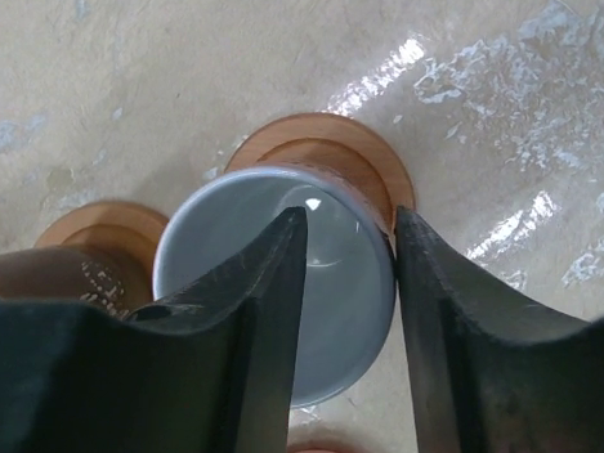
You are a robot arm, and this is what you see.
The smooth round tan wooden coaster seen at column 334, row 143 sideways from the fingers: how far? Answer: Left 0.007 meters
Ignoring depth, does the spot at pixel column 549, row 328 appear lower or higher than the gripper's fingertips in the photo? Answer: Lower
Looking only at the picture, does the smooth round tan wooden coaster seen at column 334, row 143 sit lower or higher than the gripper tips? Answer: Higher
